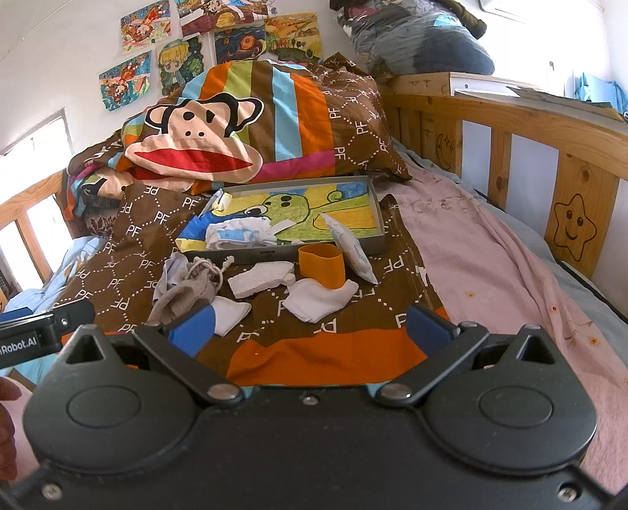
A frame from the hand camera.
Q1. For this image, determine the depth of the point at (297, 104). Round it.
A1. The z-distance from the camera to the point at (297, 104) is 0.71 m.

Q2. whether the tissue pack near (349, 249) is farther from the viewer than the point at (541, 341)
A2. Yes.

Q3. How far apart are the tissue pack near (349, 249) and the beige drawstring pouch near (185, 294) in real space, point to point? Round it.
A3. Between the tissue pack near (349, 249) and the beige drawstring pouch near (185, 294), the distance is 0.23 m.

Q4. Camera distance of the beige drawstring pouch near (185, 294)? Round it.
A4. From the look of it, the beige drawstring pouch near (185, 294) is 0.35 m from the camera.

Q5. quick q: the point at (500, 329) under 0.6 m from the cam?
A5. Yes.

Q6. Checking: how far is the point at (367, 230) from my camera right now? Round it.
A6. The distance from the camera to the point at (367, 230) is 0.52 m.

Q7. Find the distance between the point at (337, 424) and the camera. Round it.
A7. From the lens, the point at (337, 424) is about 0.05 m away.

